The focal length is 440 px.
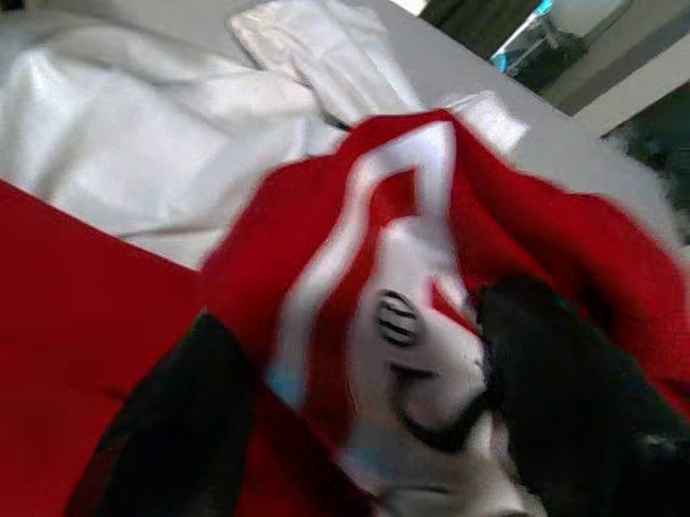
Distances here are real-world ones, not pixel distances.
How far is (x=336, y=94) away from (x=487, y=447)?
0.233m

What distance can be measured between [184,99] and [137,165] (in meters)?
0.052

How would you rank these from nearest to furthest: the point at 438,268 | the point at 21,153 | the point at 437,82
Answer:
the point at 438,268, the point at 21,153, the point at 437,82

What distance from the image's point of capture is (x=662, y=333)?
3.24 inches

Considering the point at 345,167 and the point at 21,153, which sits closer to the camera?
the point at 345,167

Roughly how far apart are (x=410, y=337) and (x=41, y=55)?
194mm

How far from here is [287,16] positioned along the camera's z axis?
0.282m

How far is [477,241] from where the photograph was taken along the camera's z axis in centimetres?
9.6

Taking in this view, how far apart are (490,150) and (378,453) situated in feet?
0.221

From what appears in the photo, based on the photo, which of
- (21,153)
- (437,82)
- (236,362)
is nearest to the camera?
(236,362)

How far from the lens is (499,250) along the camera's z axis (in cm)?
9.4

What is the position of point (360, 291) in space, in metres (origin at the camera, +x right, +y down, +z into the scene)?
(0.004, 0.008, 0.093)

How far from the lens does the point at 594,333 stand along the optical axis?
71 mm

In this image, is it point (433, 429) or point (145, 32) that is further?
point (145, 32)

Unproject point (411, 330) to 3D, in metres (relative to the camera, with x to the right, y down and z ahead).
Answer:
(0.014, 0.017, 0.093)

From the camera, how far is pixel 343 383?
0.291 ft

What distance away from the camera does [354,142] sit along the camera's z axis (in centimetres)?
9.9

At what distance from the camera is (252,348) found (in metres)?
0.077

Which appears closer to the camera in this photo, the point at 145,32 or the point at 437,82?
the point at 145,32

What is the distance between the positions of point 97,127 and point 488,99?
191mm

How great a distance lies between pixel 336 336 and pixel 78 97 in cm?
16.7

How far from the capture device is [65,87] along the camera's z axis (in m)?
0.182

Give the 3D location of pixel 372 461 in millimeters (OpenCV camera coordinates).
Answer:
(6, 43, 88)
